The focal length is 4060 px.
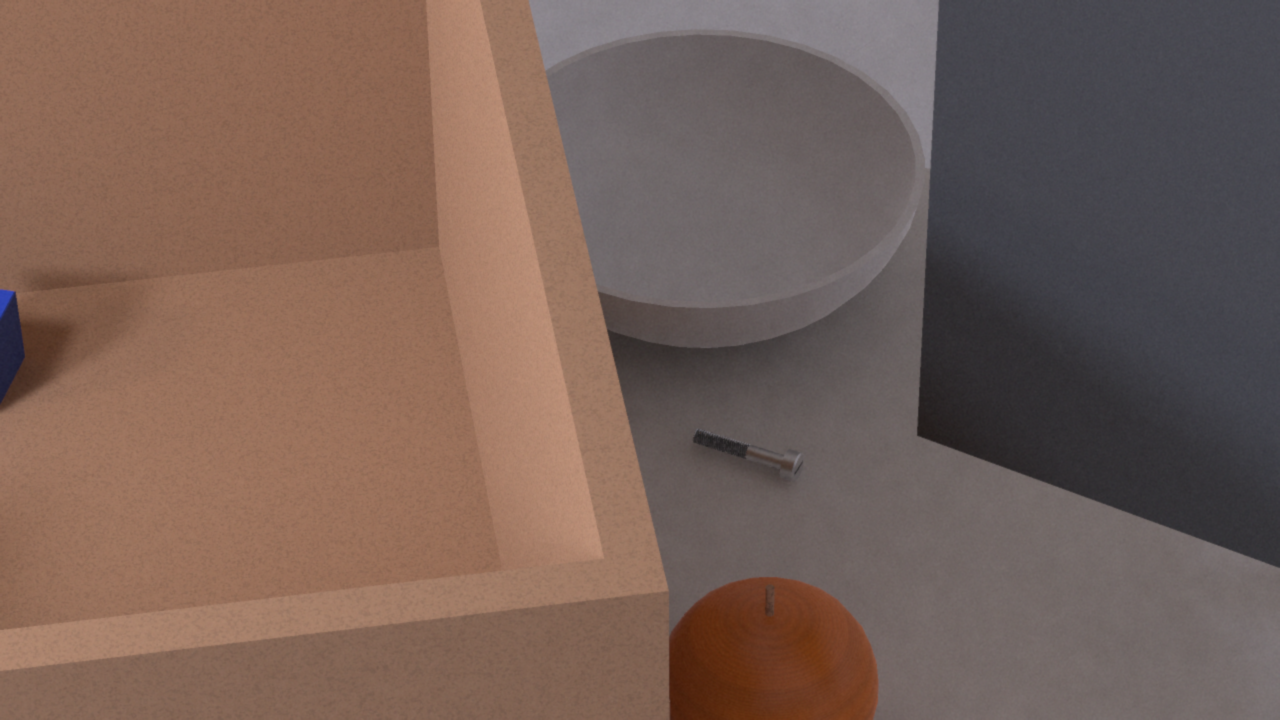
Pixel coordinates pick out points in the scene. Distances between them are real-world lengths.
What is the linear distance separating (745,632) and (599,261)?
0.233m

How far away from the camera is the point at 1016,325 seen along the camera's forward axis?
107.5cm

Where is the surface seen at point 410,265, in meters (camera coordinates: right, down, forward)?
(-0.075, -0.031, 1.334)

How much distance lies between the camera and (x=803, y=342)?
130.9 centimetres

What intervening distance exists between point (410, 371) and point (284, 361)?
0.041m

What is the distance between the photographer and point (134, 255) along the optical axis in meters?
1.323

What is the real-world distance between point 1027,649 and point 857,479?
8.8 centimetres

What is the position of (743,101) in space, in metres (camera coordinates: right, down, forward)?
(0.035, -0.087, 1.363)

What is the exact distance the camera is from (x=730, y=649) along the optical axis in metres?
1.129

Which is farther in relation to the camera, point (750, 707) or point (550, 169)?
point (750, 707)

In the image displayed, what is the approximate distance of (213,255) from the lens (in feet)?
4.358

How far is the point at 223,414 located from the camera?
128.1 centimetres

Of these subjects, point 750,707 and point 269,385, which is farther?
point 269,385

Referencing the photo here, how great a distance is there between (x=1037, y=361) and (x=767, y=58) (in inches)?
11.93

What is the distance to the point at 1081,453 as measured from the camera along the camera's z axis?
1091mm

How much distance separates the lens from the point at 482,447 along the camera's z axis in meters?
1.251

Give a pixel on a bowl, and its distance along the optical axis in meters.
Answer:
(731, 182), 1.361 meters

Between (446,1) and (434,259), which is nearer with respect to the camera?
(446,1)
